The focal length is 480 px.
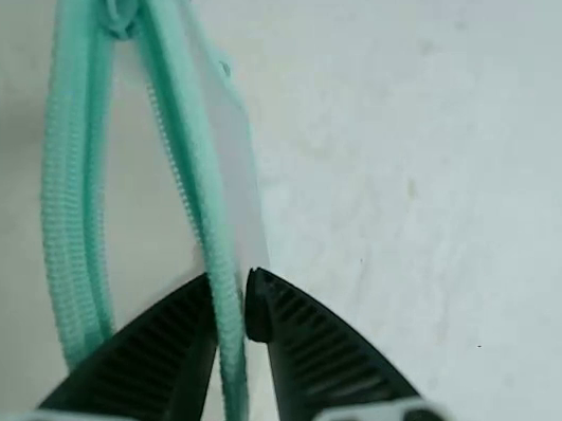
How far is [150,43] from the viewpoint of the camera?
11.2cm

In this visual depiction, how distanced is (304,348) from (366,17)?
284 mm

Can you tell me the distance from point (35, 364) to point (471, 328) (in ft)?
0.898

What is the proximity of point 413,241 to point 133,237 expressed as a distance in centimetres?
18.1

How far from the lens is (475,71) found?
339mm

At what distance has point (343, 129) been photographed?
319 millimetres

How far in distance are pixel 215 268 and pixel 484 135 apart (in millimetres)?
277

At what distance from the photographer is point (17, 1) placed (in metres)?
0.295

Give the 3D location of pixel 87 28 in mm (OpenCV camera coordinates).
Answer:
(-44, -42, 109)

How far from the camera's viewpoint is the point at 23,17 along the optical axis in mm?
295

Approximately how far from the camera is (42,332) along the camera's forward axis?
11.03 inches

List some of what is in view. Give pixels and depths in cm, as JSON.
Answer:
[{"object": "pouch", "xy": [191, 133], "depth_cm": 11.3}]

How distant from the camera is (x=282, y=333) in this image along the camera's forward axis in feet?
0.352

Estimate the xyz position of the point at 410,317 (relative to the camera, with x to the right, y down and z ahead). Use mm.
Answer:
(85, 71, 316)

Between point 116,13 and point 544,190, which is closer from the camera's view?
point 116,13

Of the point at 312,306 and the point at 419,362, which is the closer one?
the point at 312,306

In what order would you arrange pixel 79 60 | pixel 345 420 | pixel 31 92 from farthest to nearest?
1. pixel 31 92
2. pixel 79 60
3. pixel 345 420

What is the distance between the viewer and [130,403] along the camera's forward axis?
8.7 cm
